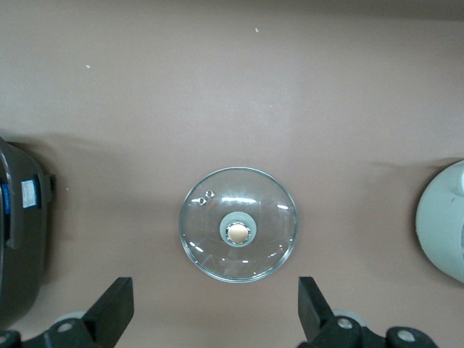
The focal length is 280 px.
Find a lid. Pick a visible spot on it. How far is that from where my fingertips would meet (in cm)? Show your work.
Where the fingertips would meet: at (216, 283), depth ≈ 16.4 cm
Lid: at (239, 225), depth ≈ 53.5 cm
Forward = object depth − fingertip depth = 53.5 − 16.4 = 37.1 cm
Right of the fingertips ≈ 2.0 cm
Down from the fingertips ≈ 3.0 cm
Straight-line distance = √(forward² + right² + down²) = √(37.1² + 2.0² + 3.0²) = 37.3 cm
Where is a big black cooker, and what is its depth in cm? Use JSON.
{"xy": [22, 239], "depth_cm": 45.8}
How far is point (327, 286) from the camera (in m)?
0.58
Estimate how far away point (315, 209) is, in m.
0.57
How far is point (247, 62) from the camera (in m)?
0.54
